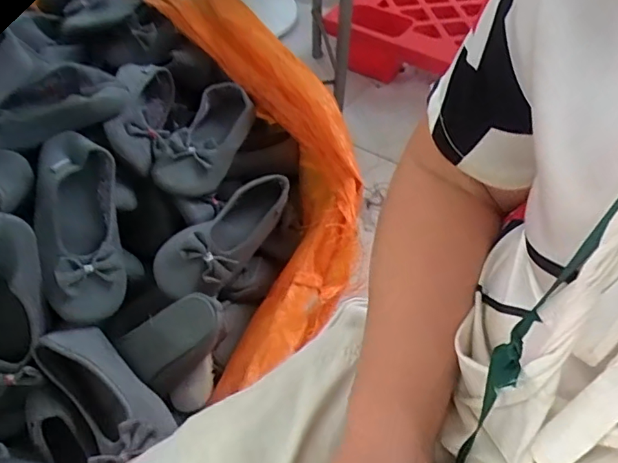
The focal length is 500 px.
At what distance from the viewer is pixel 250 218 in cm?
73.4

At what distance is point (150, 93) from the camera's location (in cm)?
88.6

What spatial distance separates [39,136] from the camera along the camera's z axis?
27.49 inches

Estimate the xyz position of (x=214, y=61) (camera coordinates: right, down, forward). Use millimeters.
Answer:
(-169, -304, 900)

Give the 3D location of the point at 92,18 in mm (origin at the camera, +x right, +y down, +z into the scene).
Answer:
(-411, -405, 958)

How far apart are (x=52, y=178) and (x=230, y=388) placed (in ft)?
1.126

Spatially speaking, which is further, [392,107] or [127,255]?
[392,107]

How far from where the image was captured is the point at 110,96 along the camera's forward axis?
0.724 metres

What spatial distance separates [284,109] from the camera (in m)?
0.819

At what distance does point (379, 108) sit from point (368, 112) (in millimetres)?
36

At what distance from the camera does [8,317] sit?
566 mm

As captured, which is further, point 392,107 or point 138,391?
point 392,107

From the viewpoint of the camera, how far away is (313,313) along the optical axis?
58.4 centimetres

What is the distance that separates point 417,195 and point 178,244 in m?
0.396

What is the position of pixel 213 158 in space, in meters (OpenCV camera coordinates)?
(-0.140, -0.106, 0.737)

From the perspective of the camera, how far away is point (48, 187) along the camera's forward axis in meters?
0.631

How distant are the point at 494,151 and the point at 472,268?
0.077m

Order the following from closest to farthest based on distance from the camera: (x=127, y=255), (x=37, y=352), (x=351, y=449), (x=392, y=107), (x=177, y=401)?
(x=351, y=449) → (x=37, y=352) → (x=177, y=401) → (x=127, y=255) → (x=392, y=107)

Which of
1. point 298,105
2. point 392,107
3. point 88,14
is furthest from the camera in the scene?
point 392,107

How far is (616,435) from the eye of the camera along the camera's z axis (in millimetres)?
200

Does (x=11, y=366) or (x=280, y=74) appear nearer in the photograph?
(x=11, y=366)

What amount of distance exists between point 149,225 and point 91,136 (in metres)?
0.146

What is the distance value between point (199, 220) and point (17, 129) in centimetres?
26.7
